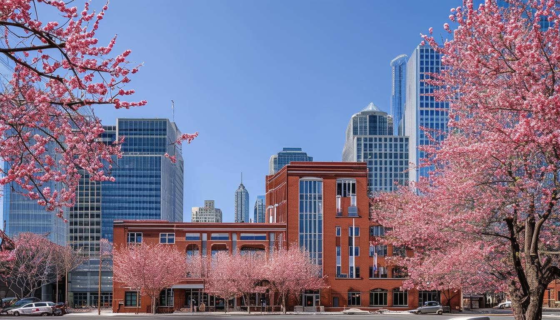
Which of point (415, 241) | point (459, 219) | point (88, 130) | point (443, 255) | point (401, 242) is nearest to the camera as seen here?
point (88, 130)

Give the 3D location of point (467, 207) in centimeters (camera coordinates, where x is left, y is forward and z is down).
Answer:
(-693, 2275, 175)

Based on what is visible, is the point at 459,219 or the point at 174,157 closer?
the point at 174,157

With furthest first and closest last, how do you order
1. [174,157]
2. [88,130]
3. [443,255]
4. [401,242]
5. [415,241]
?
1. [401,242]
2. [415,241]
3. [443,255]
4. [174,157]
5. [88,130]

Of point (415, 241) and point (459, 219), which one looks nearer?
point (459, 219)

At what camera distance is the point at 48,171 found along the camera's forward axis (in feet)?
43.8

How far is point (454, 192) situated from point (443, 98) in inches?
161

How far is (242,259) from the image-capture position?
78188mm

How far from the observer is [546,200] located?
18500 mm

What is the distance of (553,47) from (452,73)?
5.88 m

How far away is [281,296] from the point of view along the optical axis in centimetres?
7988

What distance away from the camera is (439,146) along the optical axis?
27.0m

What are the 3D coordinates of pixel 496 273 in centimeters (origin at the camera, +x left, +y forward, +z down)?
(-1160, 3300, 608)

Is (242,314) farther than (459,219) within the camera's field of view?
Yes

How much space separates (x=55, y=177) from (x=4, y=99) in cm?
207

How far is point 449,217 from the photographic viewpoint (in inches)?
909

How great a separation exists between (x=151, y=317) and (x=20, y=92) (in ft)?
184

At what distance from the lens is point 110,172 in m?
14.0

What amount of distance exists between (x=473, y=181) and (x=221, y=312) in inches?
2480

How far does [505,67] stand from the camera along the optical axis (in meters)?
17.6

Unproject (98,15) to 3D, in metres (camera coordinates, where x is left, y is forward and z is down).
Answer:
(3.61, 12.23, -2.87)

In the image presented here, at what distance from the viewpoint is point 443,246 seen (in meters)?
39.2

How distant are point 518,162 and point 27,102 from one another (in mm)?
14221
